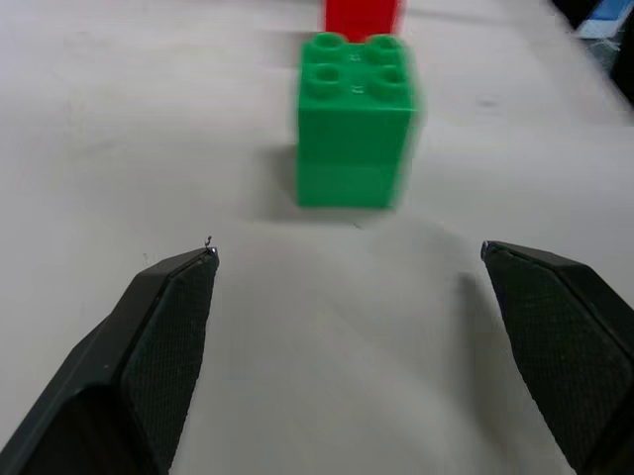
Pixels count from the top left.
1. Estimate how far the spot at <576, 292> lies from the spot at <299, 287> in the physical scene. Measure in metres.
0.069 metres
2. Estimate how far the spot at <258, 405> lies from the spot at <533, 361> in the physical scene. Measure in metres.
0.062 metres
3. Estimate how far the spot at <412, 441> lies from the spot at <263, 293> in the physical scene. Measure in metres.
0.054 metres
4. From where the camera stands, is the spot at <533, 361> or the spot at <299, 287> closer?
the spot at <533, 361>
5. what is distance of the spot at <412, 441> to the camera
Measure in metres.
0.090 metres
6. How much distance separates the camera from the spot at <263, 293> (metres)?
0.113 metres
